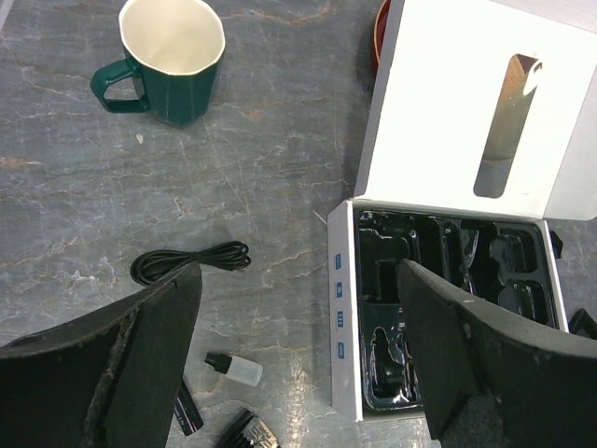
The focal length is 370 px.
1. If I pad the canvas so the box at (481, 134) ends up centred, which side needs no padding, left or right?
Left.
2. If a perception system reported the small bottle at (243, 371)'s side relative to the gripper in the camera view without error, which side would it report, left or right?
Left.
3. Could the gripper sweep through the whole right half of the photo and hit the part of the black tray at (496, 260)?
Yes.
